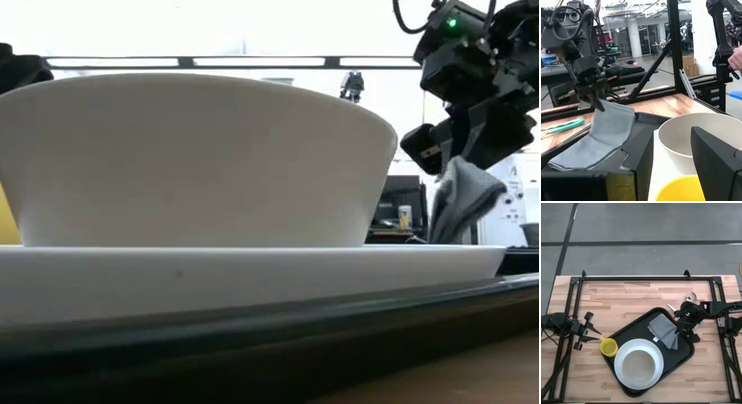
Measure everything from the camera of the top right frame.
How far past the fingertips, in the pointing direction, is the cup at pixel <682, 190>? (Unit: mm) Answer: 63
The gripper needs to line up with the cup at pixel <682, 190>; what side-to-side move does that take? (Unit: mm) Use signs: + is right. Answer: 20
